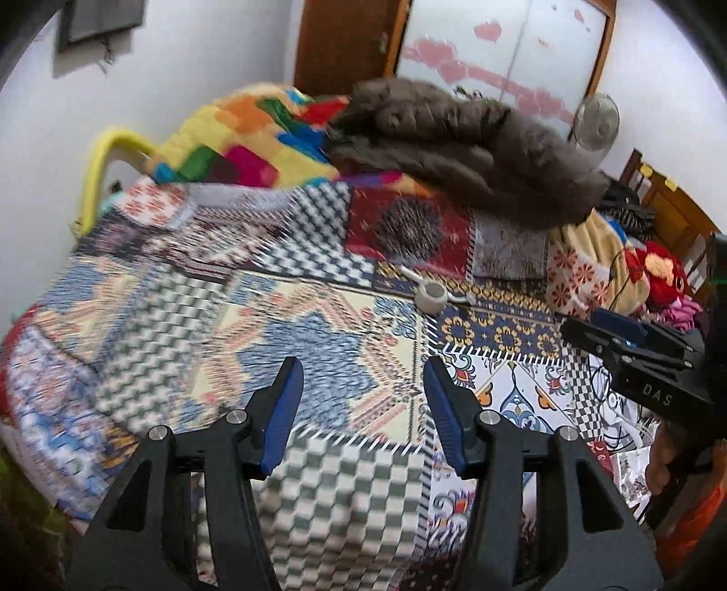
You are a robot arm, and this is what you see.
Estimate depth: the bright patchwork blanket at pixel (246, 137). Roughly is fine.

Roughly 49 centimetres.

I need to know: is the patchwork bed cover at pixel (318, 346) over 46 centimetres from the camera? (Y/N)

N.

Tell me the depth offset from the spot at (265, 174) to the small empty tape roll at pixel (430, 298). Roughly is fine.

Roughly -18 centimetres.

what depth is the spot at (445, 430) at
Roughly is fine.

Roughly 8 centimetres.

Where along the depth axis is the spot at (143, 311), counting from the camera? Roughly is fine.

Roughly 25 centimetres.

